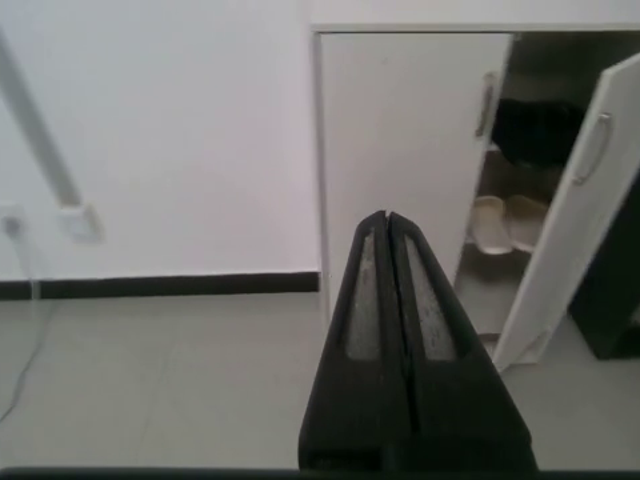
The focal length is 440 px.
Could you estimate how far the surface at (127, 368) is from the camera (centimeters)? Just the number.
104.8
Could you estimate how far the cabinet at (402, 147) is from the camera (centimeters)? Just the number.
61.4
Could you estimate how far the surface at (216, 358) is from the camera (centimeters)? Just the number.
105.7
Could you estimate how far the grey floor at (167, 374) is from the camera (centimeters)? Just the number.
103.0
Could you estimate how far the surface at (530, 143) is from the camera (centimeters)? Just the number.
66.4
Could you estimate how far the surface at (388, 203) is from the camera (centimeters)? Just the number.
67.7
